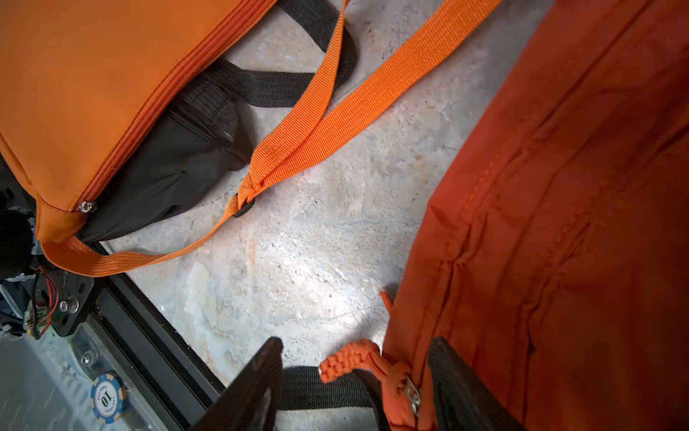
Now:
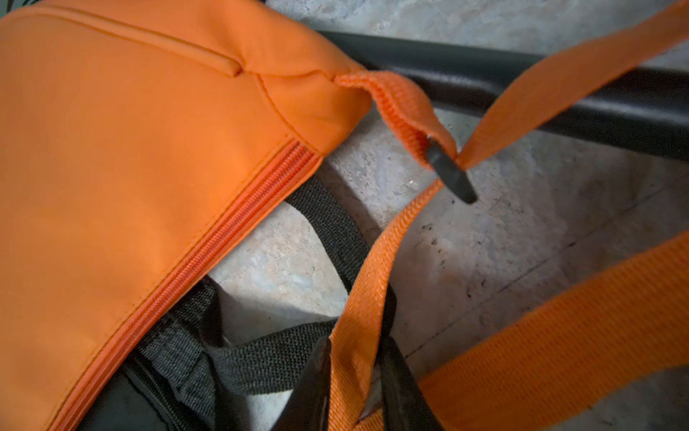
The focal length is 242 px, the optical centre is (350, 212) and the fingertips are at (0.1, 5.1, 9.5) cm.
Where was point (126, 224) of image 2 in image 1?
out of view
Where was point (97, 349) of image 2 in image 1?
[161, 78]
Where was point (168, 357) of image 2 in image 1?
[203, 100]
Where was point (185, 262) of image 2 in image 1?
[220, 28]
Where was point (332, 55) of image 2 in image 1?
out of view
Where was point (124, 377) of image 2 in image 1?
[170, 118]
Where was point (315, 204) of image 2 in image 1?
[303, 8]
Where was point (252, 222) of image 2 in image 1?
[258, 14]
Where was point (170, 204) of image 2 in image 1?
out of view
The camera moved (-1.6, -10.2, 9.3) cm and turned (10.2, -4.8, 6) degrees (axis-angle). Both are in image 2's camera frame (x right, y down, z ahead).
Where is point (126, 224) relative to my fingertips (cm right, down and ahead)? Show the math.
Match in image 1: out of view, so can't triangulate
Depth ~ 11.1 cm
Right of the camera = (x - centre x) * depth / focal length = (126 - 350) * 11.1 / 242 = -10.3 cm
Down from the camera = (y - centre y) * depth / focal length = (224 - 212) * 11.1 / 242 = 0.6 cm
From the fingertips = (right, down, depth) - fingertips = (-10.3, 0.6, 11.1) - (0.1, 5.1, 9.5) = (-10.4, -4.5, 1.6) cm
Between the fingers? no
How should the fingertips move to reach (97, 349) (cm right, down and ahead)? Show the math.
Match in image 1: (161, 78)
Lens distortion: small, but non-square pixels can throw off triangulation
Depth ~ 11.2 cm
Right of the camera ~ -11.8 cm
Down from the camera ~ 5.9 cm
From the fingertips = (right, down, depth) - fingertips = (-11.8, 5.9, 11.2) - (0.1, 5.1, 9.5) = (-11.9, 0.8, 1.7) cm
Between the fingers? no
